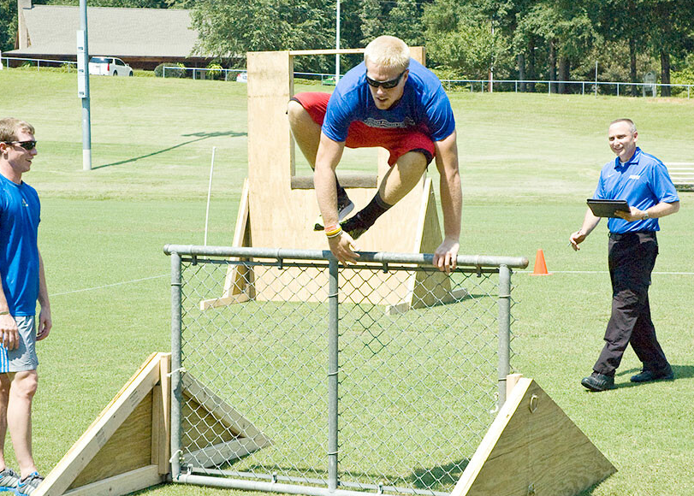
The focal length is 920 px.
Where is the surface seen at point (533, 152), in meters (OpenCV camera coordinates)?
(8.93, -4.57, 44.09)

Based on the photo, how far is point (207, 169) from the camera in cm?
3674

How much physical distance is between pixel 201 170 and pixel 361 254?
32.7m

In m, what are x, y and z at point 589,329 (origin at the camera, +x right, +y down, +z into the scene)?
(2.61, 0.88, 9.93)

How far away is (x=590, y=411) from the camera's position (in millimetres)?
6985

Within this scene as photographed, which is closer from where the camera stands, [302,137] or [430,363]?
[302,137]

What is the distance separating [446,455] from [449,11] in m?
77.3

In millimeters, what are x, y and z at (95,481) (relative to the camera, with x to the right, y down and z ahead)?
(-1371, 1271, 5030)

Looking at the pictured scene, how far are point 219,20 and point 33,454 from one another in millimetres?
70078

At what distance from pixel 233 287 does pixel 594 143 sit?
39495mm

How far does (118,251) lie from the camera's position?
15.7 meters

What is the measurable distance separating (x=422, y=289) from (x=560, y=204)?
56.9ft

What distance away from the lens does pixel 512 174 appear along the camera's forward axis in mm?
36503

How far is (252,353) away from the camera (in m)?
8.70

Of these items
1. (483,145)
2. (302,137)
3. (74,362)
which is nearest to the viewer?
(302,137)

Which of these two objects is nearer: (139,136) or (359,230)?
(359,230)

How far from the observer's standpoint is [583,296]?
39.3 feet

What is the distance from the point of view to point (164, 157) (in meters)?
40.4

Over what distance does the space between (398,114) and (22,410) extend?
2599 millimetres

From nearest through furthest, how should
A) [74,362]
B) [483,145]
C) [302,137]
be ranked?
[302,137], [74,362], [483,145]

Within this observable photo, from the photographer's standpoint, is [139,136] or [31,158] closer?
[31,158]

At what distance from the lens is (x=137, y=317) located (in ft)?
34.1

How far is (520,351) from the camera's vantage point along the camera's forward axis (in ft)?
29.2
